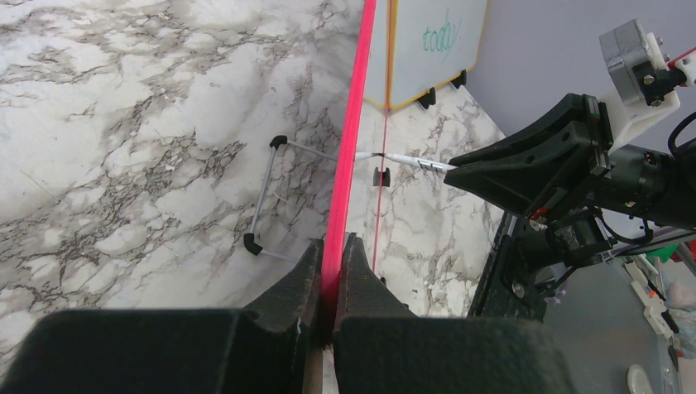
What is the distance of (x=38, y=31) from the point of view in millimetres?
340

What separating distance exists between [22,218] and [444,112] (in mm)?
643

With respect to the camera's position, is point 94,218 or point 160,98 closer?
point 94,218

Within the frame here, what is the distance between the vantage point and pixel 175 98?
1.282 ft

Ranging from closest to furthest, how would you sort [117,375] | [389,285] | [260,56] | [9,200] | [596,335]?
1. [117,375]
2. [9,200]
3. [389,285]
4. [260,56]
5. [596,335]

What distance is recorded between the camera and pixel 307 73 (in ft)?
1.726

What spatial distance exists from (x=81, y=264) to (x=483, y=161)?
13.75 inches

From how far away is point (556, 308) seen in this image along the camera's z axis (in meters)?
0.639

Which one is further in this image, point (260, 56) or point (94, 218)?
point (260, 56)

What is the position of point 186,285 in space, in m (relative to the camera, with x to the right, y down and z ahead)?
(-0.145, 0.080, 0.321)

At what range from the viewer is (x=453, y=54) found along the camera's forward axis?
678 millimetres

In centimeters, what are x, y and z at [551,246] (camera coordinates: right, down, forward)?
(33.8, 8.2, 58.4)

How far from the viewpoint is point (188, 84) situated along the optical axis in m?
0.405

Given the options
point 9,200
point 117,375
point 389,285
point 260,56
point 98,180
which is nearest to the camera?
point 117,375

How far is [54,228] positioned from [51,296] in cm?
5.4

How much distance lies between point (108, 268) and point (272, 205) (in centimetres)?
16.4

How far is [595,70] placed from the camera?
690 mm

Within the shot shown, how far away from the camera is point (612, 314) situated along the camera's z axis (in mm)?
752

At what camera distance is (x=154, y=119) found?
1.206 feet

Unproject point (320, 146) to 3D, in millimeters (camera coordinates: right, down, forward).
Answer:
(-36, -67, 479)

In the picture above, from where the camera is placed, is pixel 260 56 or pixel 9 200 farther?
pixel 260 56

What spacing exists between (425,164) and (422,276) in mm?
204
